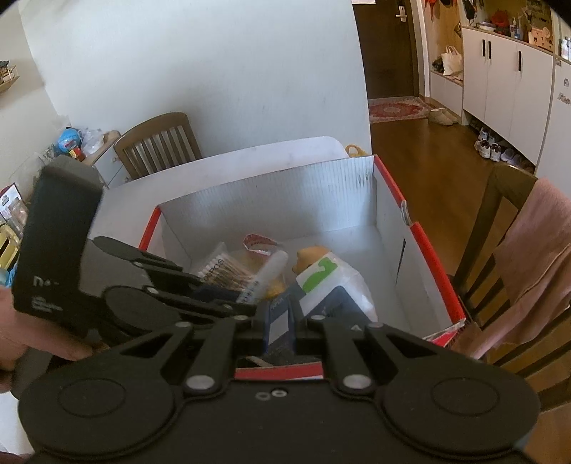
How far from the camera would you say the point at <309, 60> is, in inches? -> 36.1 in
How far away from the viewer does the point at <364, 174> sit, in inches? -> 10.9 in
I'm wondering how far the point at <162, 95> is from the point at <464, 61>. Answer in inches. -> 82.2 in
Which is farther away in this picture, the point at <464, 61> or the point at <162, 95>? -> the point at <464, 61>
How far back from the lens is the point at <339, 26>, in inches? -> 31.4 in
What is the Euclidean distance between the point at <339, 26> and the point at <309, 60>, in inches? -> 8.3 in
The point at <379, 52> — depth, in inches? -> 75.0 in
